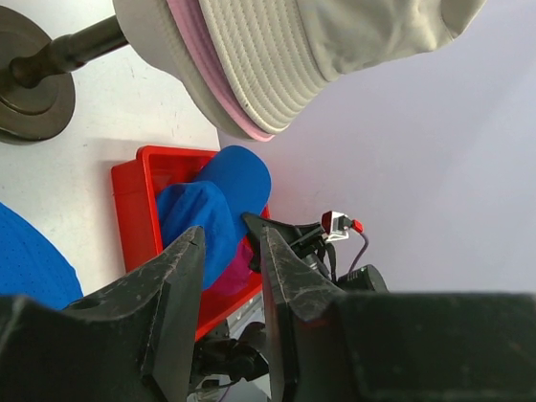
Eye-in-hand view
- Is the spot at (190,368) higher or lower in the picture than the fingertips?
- lower
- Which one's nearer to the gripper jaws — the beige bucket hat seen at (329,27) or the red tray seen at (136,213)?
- the beige bucket hat
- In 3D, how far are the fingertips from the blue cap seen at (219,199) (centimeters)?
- about 41.9 centimetres
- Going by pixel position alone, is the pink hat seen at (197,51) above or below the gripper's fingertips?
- above
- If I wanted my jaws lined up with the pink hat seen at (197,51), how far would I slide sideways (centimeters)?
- left 2.6 centimetres
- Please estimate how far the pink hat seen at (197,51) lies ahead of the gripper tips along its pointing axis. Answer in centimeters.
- about 13.9 centimetres
